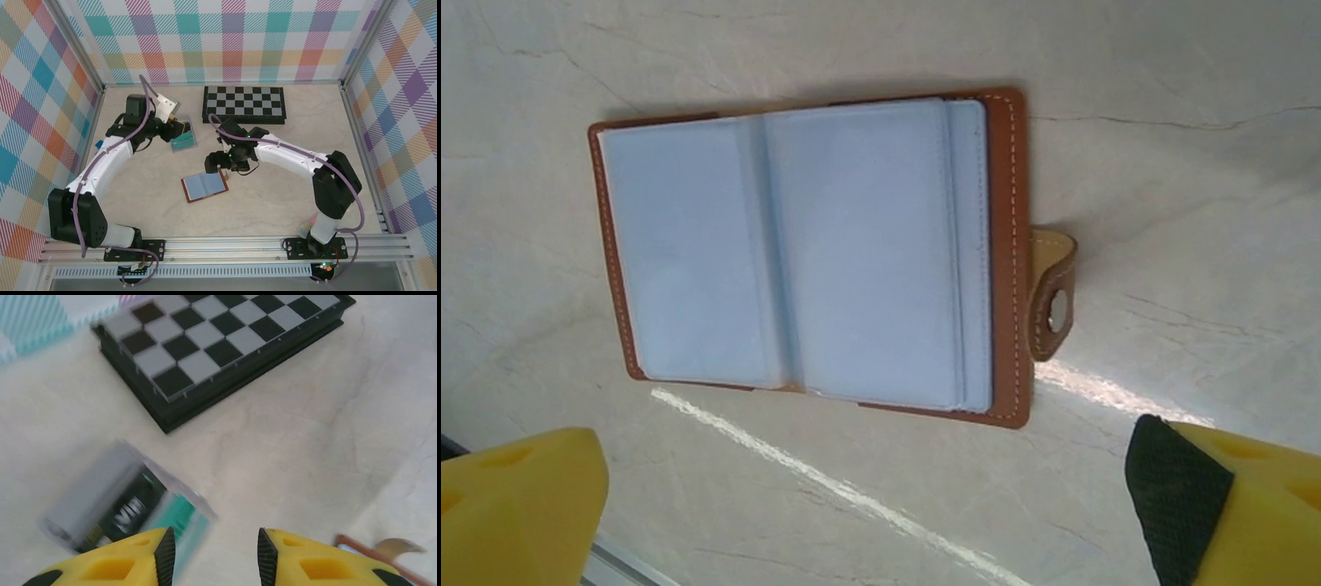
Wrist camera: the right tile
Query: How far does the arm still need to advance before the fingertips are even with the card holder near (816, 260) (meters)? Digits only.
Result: 0.09
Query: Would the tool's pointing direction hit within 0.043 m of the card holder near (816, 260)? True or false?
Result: true
